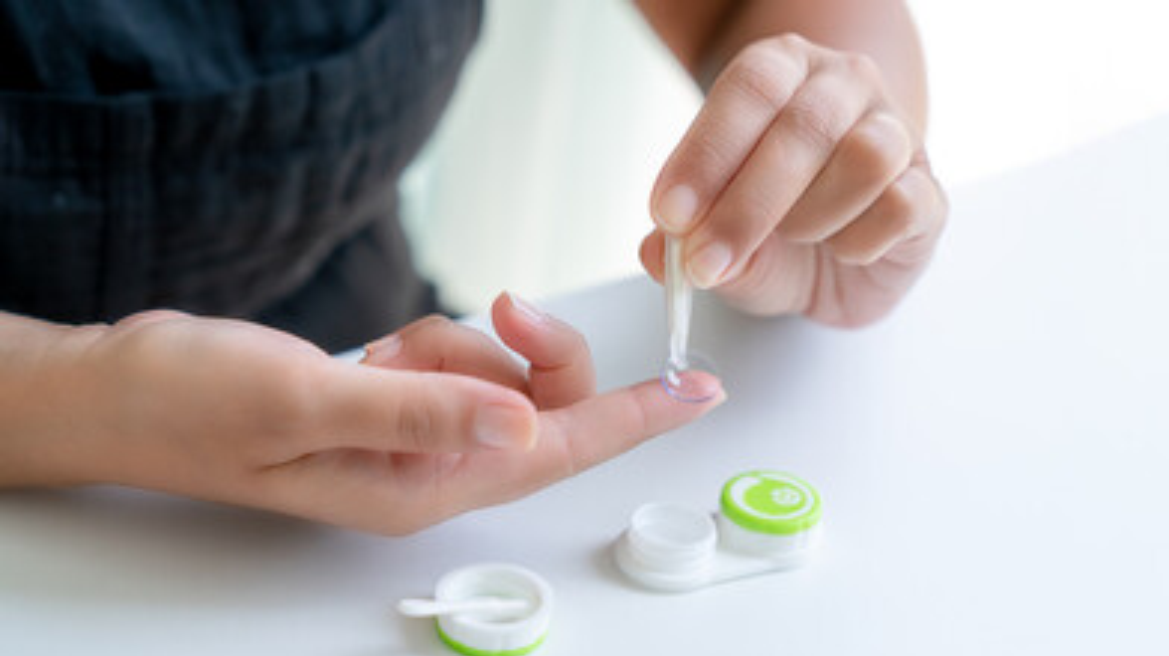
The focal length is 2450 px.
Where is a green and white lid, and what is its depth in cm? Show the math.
Location: (770, 502)
Edges: (720, 496), (821, 511)
Span in pixels = √((821 - 720)² + (511 - 496)²) = 102 px
Physical span ≈ 2.7 cm
Distance = focal length · physical span / span in pixels = 2450 · 2.7 / 102 = 64.9 cm
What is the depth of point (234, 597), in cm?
60.2
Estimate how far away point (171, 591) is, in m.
0.602
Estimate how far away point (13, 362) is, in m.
0.624
